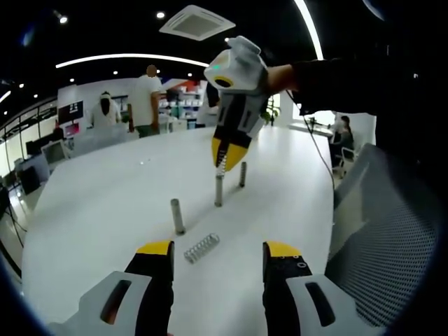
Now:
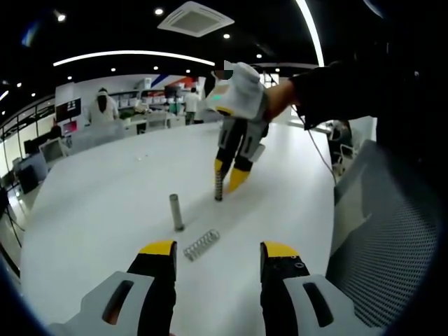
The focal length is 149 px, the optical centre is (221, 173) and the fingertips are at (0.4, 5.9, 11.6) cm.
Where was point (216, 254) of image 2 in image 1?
[217, 257]
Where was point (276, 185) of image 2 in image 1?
[277, 188]
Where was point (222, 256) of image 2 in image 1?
[222, 259]
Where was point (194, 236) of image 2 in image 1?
[194, 239]
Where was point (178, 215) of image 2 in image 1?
[179, 219]
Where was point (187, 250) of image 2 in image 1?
[188, 253]
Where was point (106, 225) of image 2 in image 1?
[108, 228]
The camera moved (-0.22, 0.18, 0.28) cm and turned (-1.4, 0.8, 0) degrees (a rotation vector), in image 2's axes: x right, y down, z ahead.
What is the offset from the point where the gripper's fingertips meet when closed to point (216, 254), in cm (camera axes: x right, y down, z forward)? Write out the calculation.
In image 1: (217, 257)
Lens distortion: too large to triangulate
Depth by eye ≈ 16.8 cm
Right of the camera ≈ -0.7 cm
Down from the camera ≈ 10.1 cm
From the fingertips = (right, down, depth) − fingertips = (-0.7, 10.1, 16.8) − (0.4, 5.9, 11.6) = (-1.1, 4.2, 5.2) cm
If I closed now, would that point be between the fingertips? no
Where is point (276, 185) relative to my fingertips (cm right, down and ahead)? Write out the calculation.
In image 1: (277, 188)
Lens distortion: small
Corrected for the turn = (277, 188) rotated by (1.4, -0.8, 0) degrees = (275, 184)
Parallax in x = 275 − 276 = -1 px, too small to triangulate
Depth by eye ≈ 33.2 cm
Right of the camera ≈ 12.8 cm
Down from the camera ≈ 2.7 cm
From the fingertips = (right, down, depth) − fingertips = (12.8, 2.7, 33.2) − (0.4, 5.9, 11.6) = (12.4, -3.2, 21.6) cm
If I closed now, would that point be between the fingertips? no
